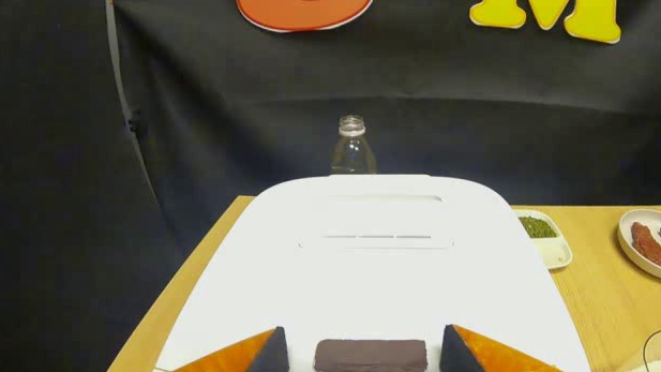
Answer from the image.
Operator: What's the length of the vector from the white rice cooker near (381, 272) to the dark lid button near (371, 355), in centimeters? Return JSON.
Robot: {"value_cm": 7.2}
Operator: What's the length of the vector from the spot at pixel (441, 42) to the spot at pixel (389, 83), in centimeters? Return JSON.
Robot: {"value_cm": 12.9}
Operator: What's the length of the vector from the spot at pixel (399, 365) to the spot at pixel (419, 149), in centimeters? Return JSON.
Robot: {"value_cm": 55.0}
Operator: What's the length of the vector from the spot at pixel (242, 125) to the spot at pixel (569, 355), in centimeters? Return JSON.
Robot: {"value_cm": 65.9}
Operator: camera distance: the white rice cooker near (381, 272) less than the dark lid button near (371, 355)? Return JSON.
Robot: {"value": false}
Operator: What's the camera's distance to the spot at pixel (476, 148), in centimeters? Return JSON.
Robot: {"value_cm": 62.7}
